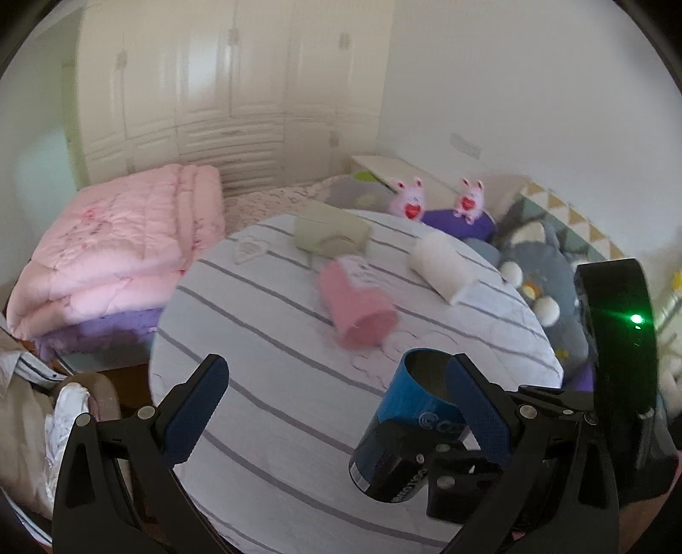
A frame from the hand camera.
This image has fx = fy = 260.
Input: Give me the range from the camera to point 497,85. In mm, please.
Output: Estimated at 871 mm.
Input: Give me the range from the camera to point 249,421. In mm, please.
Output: Estimated at 207 mm.
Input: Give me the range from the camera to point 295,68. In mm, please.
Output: Estimated at 1377 mm.
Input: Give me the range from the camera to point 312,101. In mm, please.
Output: Estimated at 1600 mm.
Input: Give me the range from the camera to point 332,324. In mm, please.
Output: Estimated at 307 mm.
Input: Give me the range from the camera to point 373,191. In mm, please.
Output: Estimated at 1251 mm.
